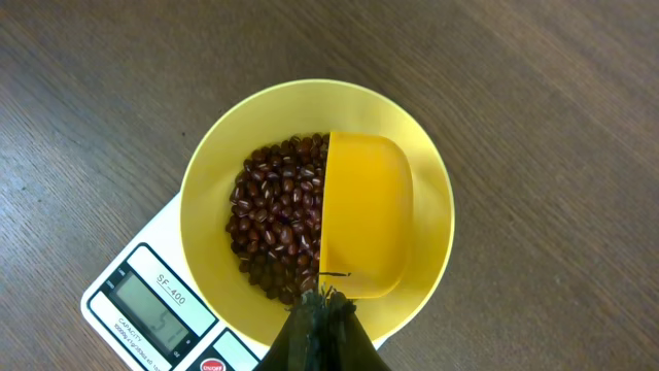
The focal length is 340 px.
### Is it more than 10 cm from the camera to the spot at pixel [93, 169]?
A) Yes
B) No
A

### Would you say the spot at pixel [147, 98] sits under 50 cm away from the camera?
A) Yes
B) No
A

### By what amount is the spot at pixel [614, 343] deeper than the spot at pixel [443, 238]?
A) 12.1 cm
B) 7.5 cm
B

